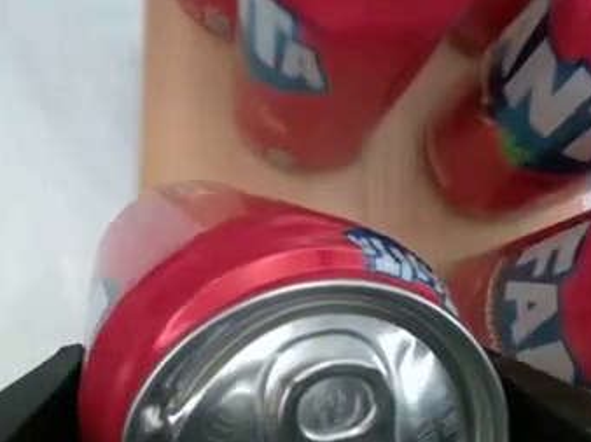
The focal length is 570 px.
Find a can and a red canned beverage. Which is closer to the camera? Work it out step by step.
Can: at (294, 400), depth ≈ 7.2 cm
Red canned beverage: at (345, 28), depth ≈ 14.8 cm
Depths: 7.2 < 14.8
Answer: can
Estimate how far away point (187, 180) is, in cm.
24.5
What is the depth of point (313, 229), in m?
0.079
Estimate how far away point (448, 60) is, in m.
0.256
